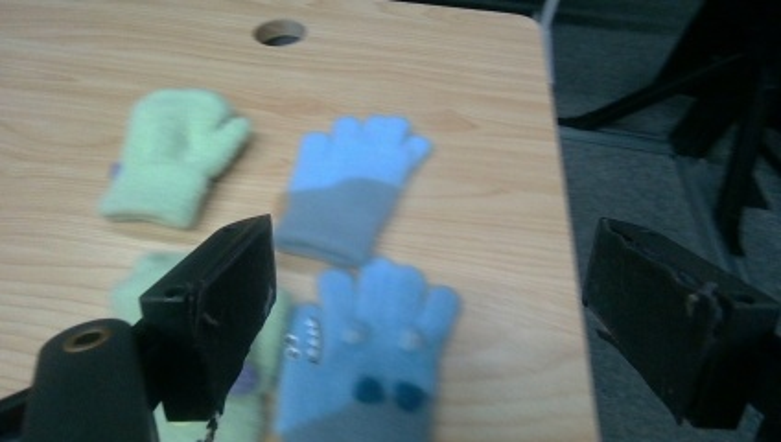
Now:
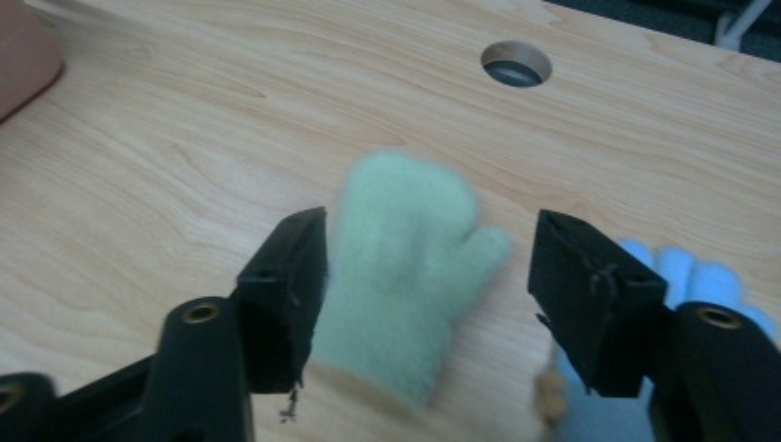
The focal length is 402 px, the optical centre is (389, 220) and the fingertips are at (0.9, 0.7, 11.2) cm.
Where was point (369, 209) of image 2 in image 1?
[147, 121]
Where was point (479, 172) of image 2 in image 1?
[246, 99]
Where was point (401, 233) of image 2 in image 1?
[171, 131]
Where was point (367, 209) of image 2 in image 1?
[145, 121]
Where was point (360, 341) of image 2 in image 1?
[136, 193]
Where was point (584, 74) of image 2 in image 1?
[330, 32]
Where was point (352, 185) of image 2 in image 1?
[135, 111]
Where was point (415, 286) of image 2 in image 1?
[179, 159]
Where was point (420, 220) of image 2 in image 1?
[184, 120]
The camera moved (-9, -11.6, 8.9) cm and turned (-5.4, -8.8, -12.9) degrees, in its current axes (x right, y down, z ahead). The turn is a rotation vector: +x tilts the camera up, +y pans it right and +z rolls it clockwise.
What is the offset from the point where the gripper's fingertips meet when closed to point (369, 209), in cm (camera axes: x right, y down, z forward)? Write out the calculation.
In image 1: (147, 121)
Lens distortion: small
Without the rotation = (147, 121) rotated by (5.4, 8.8, 12.9) degrees = (248, 45)
Parallax in y = 45 - 209 = -164 px
Pixels from centre = 45 - 220 = -175 px
Depth = (focal length * move down - pixels from centre * move ahead) / parallax = (402 * (-11.6) - (-175) * 8.9) / (-164) = (-4663.2 - (-1557.5)) / (-164) = -3105.7 / (-164) = 18.9 cm
Right of the camera = (x - centre x) * depth / focal length = (369 - 389) * 18.9 / 402 = -0.9 cm
Down from the camera = (y - centre y) * depth / focal length = (209 - 220) * 18.9 / 402 = -0.5 cm
Offset = (right, down, depth) - fingertips = (-0.9, -0.5, 18.9) - (0.9, 0.7, 11.2) = (-1.8, -1.2, 7.7) cm
Is that point where the fingertips would close? no
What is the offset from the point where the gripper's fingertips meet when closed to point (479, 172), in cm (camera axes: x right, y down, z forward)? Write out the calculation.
In image 1: (246, 99)
Lens distortion: small
Without the rotation = (246, 99) rotated by (5.4, 8.8, 12.9) degrees = (342, 39)
Parallax in x = 342 - 479 = -137 px
Pixels from centre = 342 - 389 = -47 px
Depth = (focal length * move right - pixels from centre * move ahead) / parallax = (402 * (-9) - (-47) * 8.9) / (-137) = (-3618 - (-418.3)) / (-137) = -3199.7 / (-137) = 23.4 cm
Right of the camera = (x - centre x) * depth / focal length = (479 - 389) * 23.4 / 402 = 5.2 cm
Down from the camera = (y - centre y) * depth / focal length = (172 - 220) * 23.4 / 402 = -2.8 cm
Offset = (right, down, depth) - fingertips = (5.2, -2.8, 23.4) - (0.9, 0.7, 11.2) = (4.3, -3.5, 12.2) cm
Is that point where the fingertips would close? no
